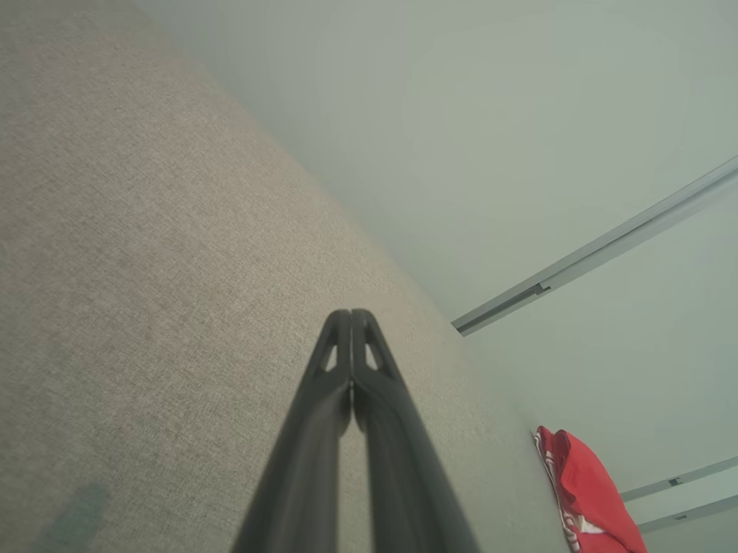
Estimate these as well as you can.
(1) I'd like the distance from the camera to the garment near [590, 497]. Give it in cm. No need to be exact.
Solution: About 54cm from the camera.
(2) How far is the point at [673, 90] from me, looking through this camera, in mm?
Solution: About 645mm from the camera.
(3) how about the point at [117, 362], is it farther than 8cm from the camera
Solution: Yes.
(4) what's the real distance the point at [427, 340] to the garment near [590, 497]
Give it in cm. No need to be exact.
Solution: Just about 35cm.
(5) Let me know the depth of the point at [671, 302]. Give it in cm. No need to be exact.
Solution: The point at [671, 302] sits about 91cm away.
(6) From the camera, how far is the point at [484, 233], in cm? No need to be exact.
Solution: Depth: 83cm.
